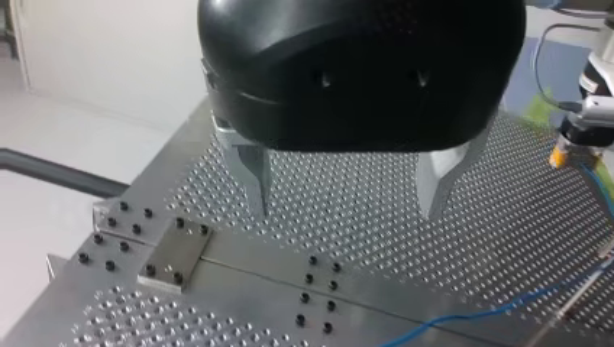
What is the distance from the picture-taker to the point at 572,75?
109.8 cm

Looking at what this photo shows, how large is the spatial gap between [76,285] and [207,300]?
0.431 ft

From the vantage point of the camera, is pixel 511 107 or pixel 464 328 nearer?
pixel 464 328

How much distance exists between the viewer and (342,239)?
595mm

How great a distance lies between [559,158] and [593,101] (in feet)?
0.339

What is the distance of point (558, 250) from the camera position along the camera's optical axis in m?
0.691

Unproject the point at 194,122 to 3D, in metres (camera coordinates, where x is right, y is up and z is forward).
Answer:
(-0.195, 0.108, 0.731)

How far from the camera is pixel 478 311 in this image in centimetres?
55.1

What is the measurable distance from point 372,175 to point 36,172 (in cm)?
49.8

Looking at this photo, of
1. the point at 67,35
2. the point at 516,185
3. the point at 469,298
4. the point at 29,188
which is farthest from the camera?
the point at 67,35

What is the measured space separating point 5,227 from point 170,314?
1.289 metres

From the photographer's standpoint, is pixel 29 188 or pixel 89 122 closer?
pixel 29 188

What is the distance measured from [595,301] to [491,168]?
0.312 metres

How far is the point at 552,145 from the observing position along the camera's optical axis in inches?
39.70

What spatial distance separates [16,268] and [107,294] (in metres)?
1.108

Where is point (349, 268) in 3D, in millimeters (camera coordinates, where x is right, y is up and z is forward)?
(48, -103, 556)

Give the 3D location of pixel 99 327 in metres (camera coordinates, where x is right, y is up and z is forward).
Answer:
(-0.201, -0.133, 0.418)

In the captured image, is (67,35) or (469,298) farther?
(67,35)

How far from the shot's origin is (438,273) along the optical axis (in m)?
0.587

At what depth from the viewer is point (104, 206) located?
1.849 feet

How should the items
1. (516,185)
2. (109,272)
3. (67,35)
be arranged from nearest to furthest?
(109,272)
(516,185)
(67,35)

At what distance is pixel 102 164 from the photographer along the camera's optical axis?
1644 millimetres

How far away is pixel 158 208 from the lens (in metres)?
0.558
